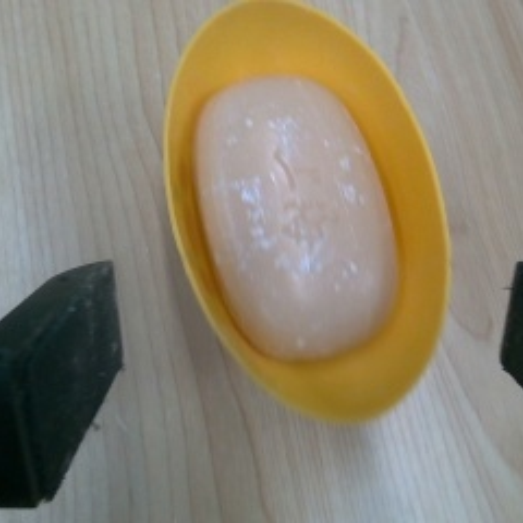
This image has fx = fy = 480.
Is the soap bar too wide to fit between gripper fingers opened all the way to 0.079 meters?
No.

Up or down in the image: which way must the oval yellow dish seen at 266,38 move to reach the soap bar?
Down.

